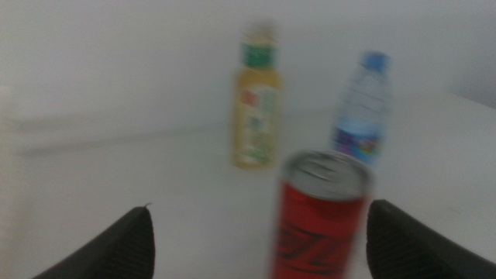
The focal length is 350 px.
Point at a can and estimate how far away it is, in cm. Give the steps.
Position in the image: (326, 185)
Edges: (279, 212), (358, 221)
Size in the image = √((358 − 279)² + (221 − 212)²) = 80 px
Real size ≈ 4.6 cm
Depth = focal length × real size / size in the image = 350 × 4.6 / 80 = 20.1 cm
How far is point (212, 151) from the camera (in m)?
0.538
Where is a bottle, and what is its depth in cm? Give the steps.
Position in the image: (257, 94)
Edges: (235, 94), (281, 95)
Size in the image = √((281 − 235)² + (95 − 94)²) = 46 px
Real size ≈ 6.1 cm
Depth = focal length × real size / size in the image = 350 × 6.1 / 46 = 46.4 cm
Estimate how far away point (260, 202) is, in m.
0.426
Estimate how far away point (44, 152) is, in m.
0.529
